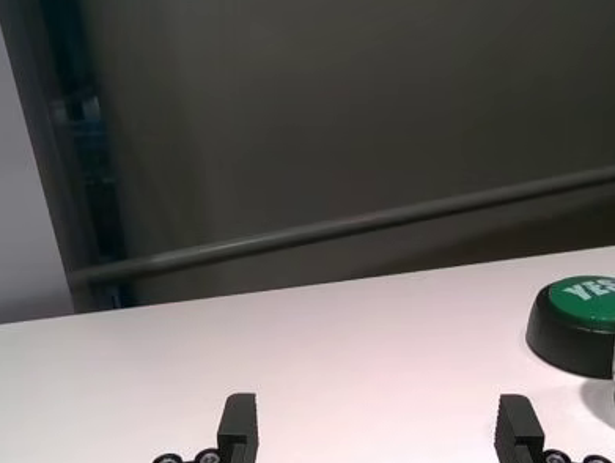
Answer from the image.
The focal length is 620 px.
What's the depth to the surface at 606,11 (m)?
0.983 meters.

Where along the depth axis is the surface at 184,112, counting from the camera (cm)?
88.0 centimeters.

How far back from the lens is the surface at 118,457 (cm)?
34.1 centimeters.

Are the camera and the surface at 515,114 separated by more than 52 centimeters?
Yes.

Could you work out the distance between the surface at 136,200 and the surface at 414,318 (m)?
0.572 meters.

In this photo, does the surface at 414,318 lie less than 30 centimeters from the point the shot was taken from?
No.

